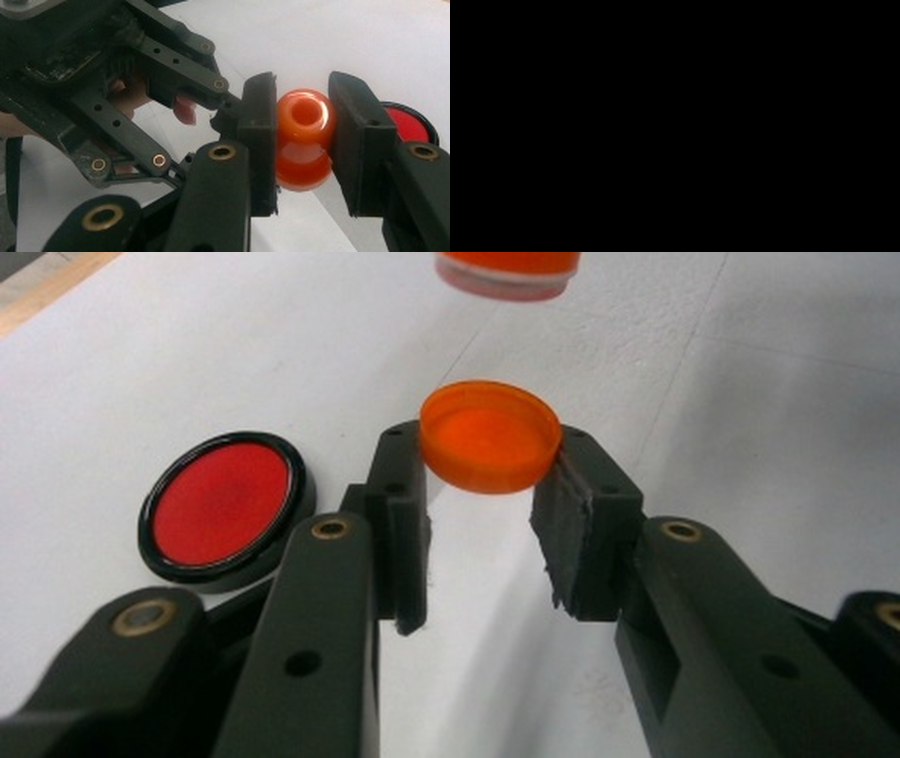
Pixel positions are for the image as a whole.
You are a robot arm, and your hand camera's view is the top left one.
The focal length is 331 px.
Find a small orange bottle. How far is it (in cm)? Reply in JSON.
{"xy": [304, 134], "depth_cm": 9.1}
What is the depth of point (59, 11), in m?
0.109
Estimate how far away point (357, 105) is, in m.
0.084
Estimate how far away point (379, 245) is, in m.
0.183
